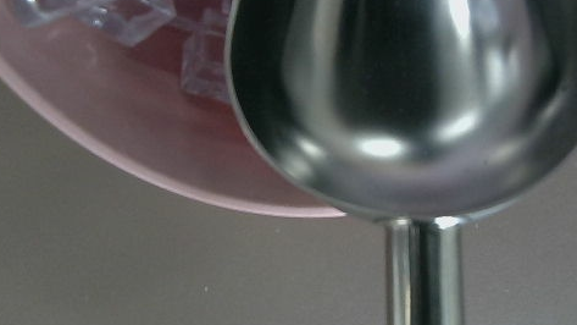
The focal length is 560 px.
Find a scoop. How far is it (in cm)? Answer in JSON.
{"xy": [422, 53], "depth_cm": 12.1}
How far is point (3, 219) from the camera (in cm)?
23.3
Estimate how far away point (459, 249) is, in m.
0.124
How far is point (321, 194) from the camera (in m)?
0.123
